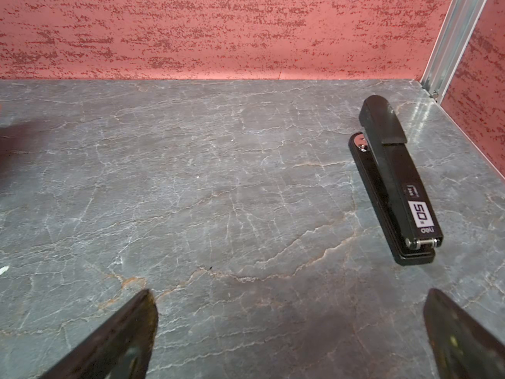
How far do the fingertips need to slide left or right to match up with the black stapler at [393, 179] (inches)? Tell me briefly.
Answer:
Measured left/right from the fingertips, the black stapler at [393, 179] sits 3.3 inches right.
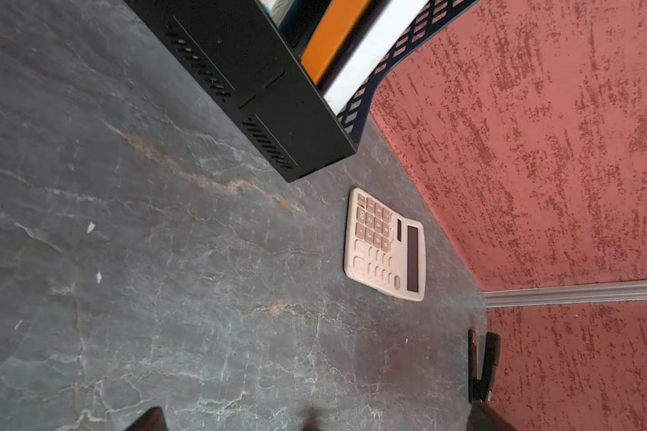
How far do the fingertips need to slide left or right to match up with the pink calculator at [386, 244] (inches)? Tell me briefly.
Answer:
Measured left/right from the fingertips, the pink calculator at [386, 244] sits 3.8 inches right.
